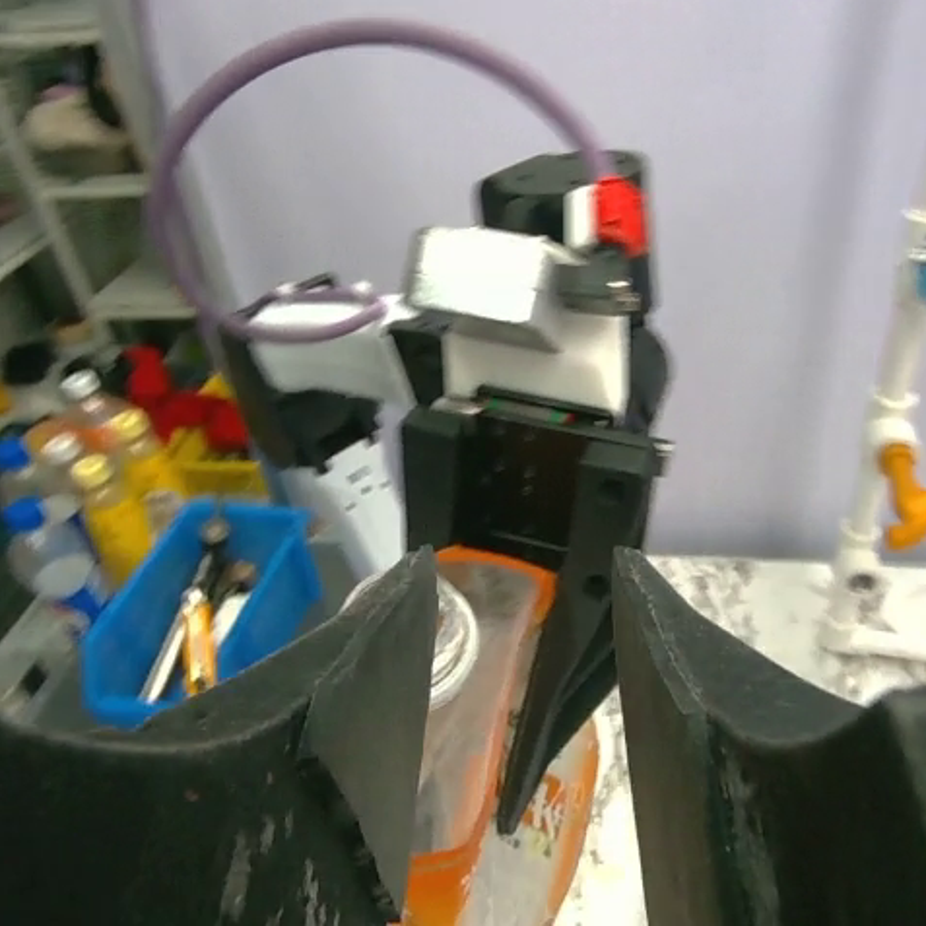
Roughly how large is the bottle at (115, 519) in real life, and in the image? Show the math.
Actual size ≈ 13.0 cm
Edge pixels: (91, 457), (135, 569)
Size in the image = √((135 - 91)² + (569 - 457)²) = 120 px
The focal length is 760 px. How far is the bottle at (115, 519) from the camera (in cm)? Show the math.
Distance from the camera = focal length · actual size / size in the image = 760 · 13.0 / 120 = 82.3 cm
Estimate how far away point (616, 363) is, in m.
0.244
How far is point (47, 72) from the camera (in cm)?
203.1
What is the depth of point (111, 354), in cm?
231.5
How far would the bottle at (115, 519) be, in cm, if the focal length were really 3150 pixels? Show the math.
Distance from the camera = focal length · actual size / size in the image = 3150 · 13.0 / 120 = 341.2 cm
